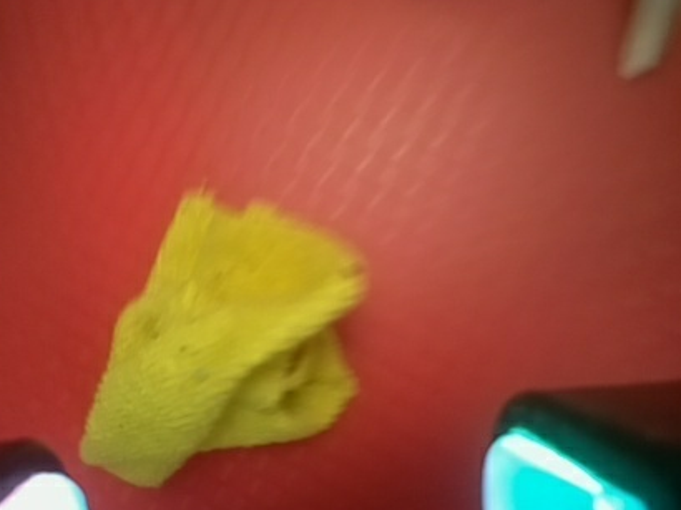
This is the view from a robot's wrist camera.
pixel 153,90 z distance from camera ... 16.0 centimetres
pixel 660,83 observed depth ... 15.7 centimetres
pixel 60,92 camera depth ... 16.1 centimetres
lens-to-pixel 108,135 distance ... 16.0 centimetres
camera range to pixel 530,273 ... 15.3 centimetres
